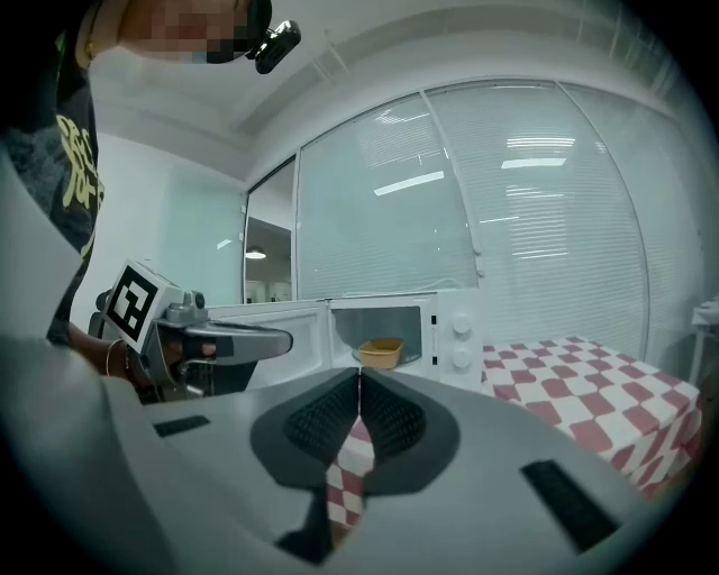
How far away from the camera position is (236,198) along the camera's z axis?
154.1 cm

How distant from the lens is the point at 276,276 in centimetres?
155.7

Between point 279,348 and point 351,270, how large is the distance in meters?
0.80

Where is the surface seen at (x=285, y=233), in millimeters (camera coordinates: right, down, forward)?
(-681, -487, 1464)

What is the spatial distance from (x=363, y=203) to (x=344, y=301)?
660 millimetres

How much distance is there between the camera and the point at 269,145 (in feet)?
4.89

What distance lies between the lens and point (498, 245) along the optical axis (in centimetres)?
59.4

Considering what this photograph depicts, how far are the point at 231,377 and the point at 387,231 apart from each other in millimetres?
842

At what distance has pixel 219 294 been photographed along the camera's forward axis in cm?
136.0

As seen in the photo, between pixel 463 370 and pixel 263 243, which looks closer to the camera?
pixel 463 370

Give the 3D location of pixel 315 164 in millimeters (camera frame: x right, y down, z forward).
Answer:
(-340, -928, 1119)

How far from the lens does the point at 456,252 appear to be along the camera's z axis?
68.2cm

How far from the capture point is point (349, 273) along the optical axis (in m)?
0.94

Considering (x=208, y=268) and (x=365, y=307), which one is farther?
(x=208, y=268)

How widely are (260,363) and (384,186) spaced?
956 mm

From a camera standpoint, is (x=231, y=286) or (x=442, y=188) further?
(x=231, y=286)

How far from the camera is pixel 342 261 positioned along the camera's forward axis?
3.163 ft
